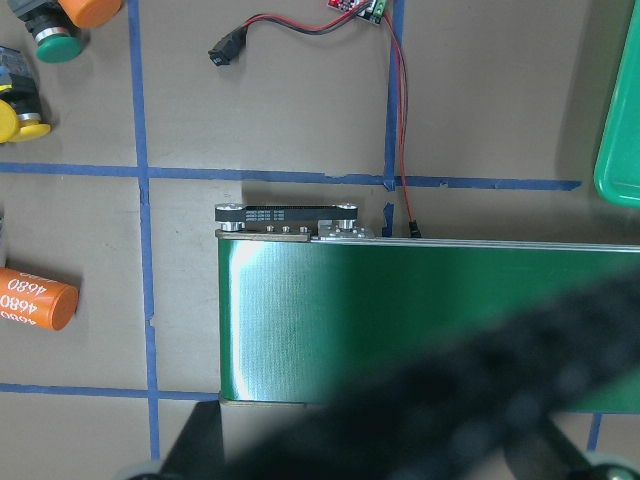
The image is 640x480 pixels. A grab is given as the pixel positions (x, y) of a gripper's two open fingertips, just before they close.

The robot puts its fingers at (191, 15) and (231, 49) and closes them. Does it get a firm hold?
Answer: No

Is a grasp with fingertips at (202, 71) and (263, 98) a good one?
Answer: No

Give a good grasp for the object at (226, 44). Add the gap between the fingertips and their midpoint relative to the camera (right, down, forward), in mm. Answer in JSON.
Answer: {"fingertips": [[209, 34], [249, 58]], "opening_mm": 41, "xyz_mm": [-84, -177, 420]}

